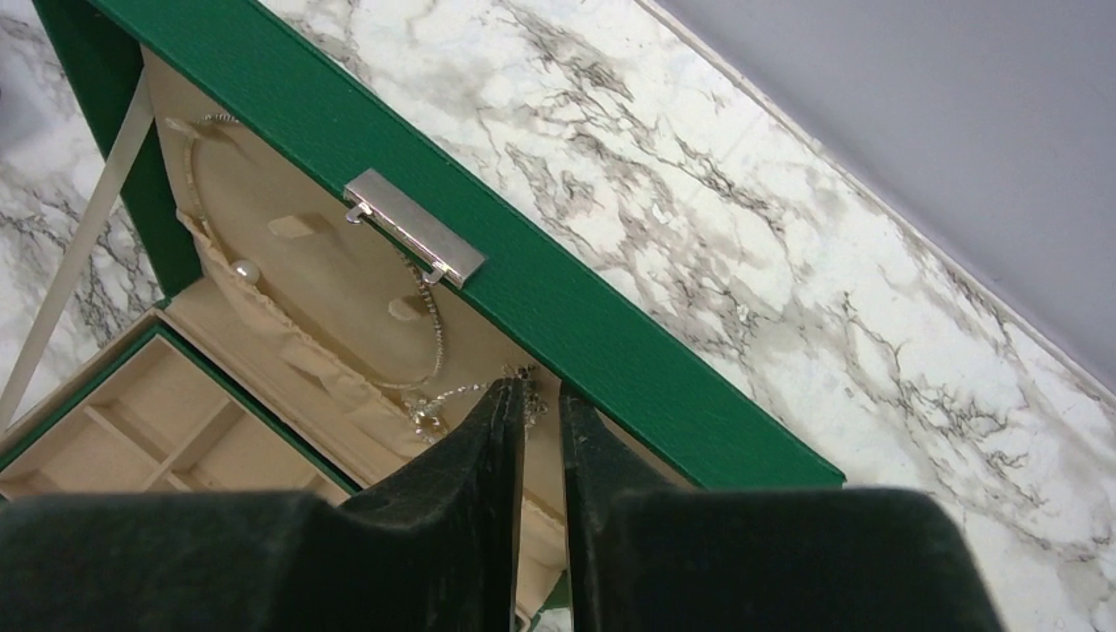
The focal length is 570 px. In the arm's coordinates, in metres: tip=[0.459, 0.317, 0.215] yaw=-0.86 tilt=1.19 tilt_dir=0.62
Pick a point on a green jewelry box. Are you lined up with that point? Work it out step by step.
Green jewelry box: pixel (532, 310)
Where the gripper would land if lowered vertically: (541, 391)
Gap right in the picture ≈ -0.006 m
Gap up in the picture ≈ 0.014 m
Picture right, in the arm's axes = (cos(yaw), sin(yaw)) = (cos(-0.86), sin(-0.86)) = (0.652, -0.758)
Picture up, in the arm's axes = (-sin(yaw), cos(yaw)) = (0.758, 0.652)
Move = gap right × picture right + gap up × picture up = -0.006 × (0.652, -0.758) + 0.014 × (0.758, 0.652) = (0.007, 0.014) m
New position = tip + move = (0.459, 0.317) + (0.007, 0.014) = (0.466, 0.331) m
Distance to move = √(0.007² + 0.014²) = 0.016 m
Lined up (within 0.02 m)? 0.016 < 0.02, so yes
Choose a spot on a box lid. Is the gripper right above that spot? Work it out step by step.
Box lid: pixel (223, 40)
Where the gripper would land if lowered vertically: (541, 391)
Gap right in the picture ≈ -0.078 m
Gap up in the picture ≈ 0.073 m
Picture right, in the arm's axes = (cos(yaw), sin(yaw)) = (cos(-0.86), sin(-0.86)) = (0.652, -0.758)
Picture up, in the arm's axes = (-sin(yaw), cos(yaw)) = (0.758, 0.652)
Move = gap right × picture right + gap up × picture up = -0.078 × (0.652, -0.758) + 0.073 × (0.758, 0.652) = (0.004, 0.107) m
New position = tip + move = (0.459, 0.317) + (0.004, 0.107) = (0.463, 0.424) m
Distance to move = √(0.004² + 0.107²) = 0.107 m
Lined up (within 0.02 m)? 0.107 ≥ 0.02, so no
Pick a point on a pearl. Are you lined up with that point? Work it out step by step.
Pearl: pixel (245, 269)
Where the gripper would land if lowered vertically: (541, 391)
Gap right in the picture ≈ -0.103 m
Gap up in the picture ≈ 0.060 m
Picture right, in the arm's axes = (cos(yaw), sin(yaw)) = (cos(-0.86), sin(-0.86)) = (0.652, -0.758)
Picture up, in the arm's axes = (-sin(yaw), cos(yaw)) = (0.758, 0.652)
Move = gap right × picture right + gap up × picture up = -0.103 × (0.652, -0.758) + 0.060 × (0.758, 0.652) = (-0.022, 0.117) m
New position = tip + move = (0.459, 0.317) + (-0.022, 0.117) = (0.437, 0.434) m
Distance to move = √((-0.022)² + 0.117²) = 0.119 m
Lined up (within 0.02 m)? 0.119 ≥ 0.02, so no
